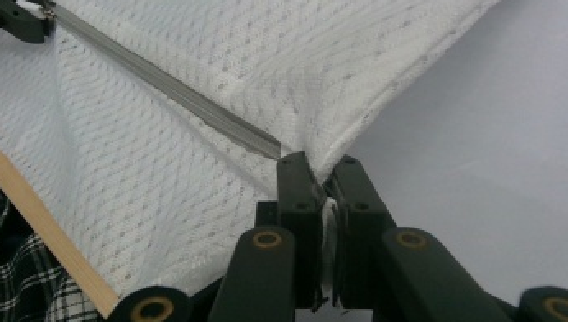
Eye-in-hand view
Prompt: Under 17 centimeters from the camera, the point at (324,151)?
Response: yes

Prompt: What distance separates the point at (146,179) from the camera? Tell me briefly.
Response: It's about 16.5 centimeters away.

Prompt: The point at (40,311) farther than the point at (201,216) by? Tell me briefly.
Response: I'd say 11.0 centimeters.

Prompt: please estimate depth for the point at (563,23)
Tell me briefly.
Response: Looks like 12.9 centimeters.

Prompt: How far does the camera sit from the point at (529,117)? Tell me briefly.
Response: I'd estimate 12.4 centimeters.

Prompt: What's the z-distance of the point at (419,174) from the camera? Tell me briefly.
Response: The camera is 13.1 centimeters from the point at (419,174).

